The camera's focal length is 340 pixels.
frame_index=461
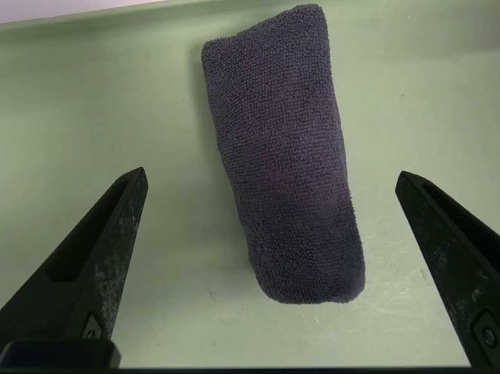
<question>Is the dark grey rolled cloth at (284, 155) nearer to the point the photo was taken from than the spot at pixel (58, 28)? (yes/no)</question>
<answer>Yes</answer>
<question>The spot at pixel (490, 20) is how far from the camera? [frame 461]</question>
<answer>~18.4 centimetres</answer>
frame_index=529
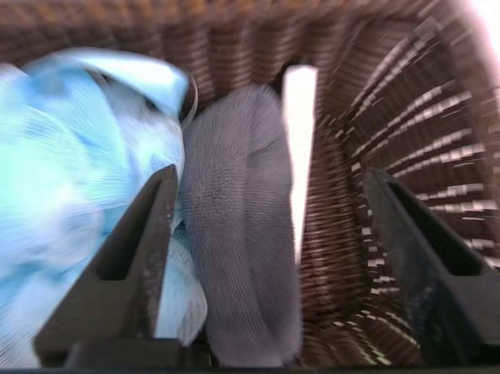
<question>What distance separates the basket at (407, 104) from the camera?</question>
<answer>~17.8 centimetres</answer>
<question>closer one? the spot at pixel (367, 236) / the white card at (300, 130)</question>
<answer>The white card at (300, 130)</answer>
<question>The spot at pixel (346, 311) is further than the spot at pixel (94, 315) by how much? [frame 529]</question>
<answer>~13.8 centimetres</answer>
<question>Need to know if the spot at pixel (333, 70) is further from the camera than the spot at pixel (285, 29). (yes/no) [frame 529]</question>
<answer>Yes</answer>
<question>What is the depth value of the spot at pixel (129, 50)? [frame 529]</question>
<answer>~15.9 centimetres</answer>
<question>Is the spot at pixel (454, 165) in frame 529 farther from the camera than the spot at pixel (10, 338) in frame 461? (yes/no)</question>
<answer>Yes</answer>
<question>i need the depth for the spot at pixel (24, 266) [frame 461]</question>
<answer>~16.7 centimetres</answer>
